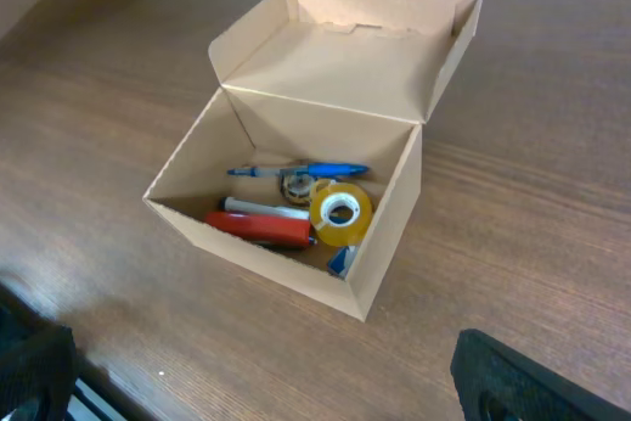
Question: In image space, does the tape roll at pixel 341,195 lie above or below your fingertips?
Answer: above

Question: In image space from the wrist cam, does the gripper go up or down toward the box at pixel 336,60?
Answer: up

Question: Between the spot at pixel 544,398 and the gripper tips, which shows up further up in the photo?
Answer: the gripper tips

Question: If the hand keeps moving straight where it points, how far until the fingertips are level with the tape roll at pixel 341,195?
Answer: 25.5 cm

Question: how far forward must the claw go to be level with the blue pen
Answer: 29.1 cm

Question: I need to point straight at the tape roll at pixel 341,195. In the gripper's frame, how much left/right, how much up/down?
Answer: 6.6 cm right, then 7.3 cm down

